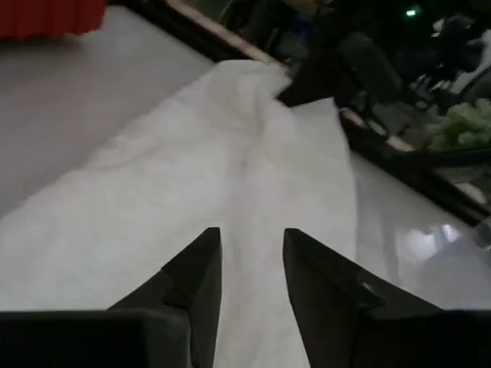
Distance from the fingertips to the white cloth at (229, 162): 22.7 centimeters.
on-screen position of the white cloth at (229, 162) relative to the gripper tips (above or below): Above.
